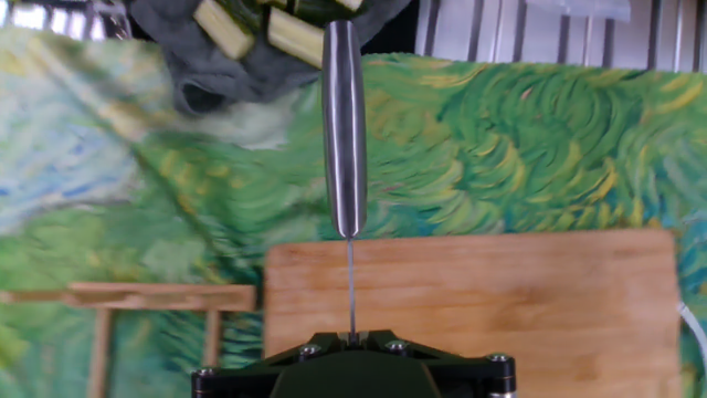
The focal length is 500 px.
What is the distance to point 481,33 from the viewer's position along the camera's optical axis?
466 mm

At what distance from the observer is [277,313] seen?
41.8cm

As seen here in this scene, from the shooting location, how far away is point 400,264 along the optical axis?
420 mm

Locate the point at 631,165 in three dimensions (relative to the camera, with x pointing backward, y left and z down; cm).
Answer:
(-44.3, -24.1, -3.6)

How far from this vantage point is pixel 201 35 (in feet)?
1.480

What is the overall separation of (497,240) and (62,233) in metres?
0.384

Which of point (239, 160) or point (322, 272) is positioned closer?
point (322, 272)

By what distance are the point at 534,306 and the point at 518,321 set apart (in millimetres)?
18

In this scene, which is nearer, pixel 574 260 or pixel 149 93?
pixel 574 260

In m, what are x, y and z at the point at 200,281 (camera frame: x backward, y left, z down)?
(-0.438, 0.138, 0.066)

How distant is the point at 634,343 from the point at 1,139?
58.4 centimetres

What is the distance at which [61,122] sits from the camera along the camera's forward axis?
463 millimetres

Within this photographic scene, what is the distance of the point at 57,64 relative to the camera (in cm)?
46.4

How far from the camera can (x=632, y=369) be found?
40.2cm

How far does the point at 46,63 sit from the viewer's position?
468 millimetres

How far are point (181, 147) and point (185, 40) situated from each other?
9.6cm

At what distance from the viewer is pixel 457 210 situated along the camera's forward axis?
44.2 cm

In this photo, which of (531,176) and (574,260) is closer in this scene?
(574,260)

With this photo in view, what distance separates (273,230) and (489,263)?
0.621 ft

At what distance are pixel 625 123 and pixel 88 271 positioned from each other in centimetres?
49.6

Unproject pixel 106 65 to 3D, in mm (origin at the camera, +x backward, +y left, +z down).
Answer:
(-468, 235, -131)
